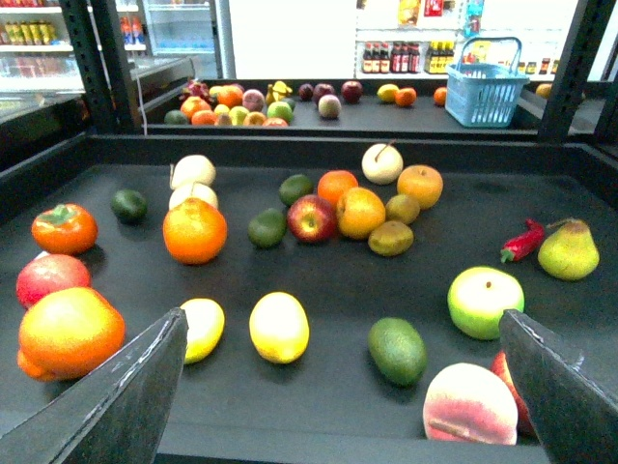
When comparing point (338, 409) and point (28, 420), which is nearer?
point (28, 420)

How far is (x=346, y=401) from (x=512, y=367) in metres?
0.339

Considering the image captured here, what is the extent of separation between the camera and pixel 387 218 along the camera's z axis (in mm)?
715

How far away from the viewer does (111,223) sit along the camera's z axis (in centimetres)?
74.4

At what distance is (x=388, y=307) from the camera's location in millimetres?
534

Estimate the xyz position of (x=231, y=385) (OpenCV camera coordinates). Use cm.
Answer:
(-8.5, 16.3, 42.1)

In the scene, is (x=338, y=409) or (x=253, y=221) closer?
(x=338, y=409)

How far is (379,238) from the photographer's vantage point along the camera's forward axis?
0.635 meters

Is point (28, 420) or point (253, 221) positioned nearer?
point (28, 420)

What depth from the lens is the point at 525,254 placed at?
0.625 metres

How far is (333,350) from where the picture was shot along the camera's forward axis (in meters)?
0.462

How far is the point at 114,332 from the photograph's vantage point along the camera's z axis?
0.417 metres

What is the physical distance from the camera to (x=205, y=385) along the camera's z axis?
0.421m

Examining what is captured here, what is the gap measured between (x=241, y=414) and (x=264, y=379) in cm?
4.7

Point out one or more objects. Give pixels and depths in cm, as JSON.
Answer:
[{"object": "lemon", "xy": [279, 327], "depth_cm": 42.7}]

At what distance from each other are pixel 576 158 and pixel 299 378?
0.856 metres

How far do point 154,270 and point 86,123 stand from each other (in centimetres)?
73.4

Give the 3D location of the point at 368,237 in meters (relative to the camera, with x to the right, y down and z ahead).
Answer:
(0.104, 0.001, 0.677)
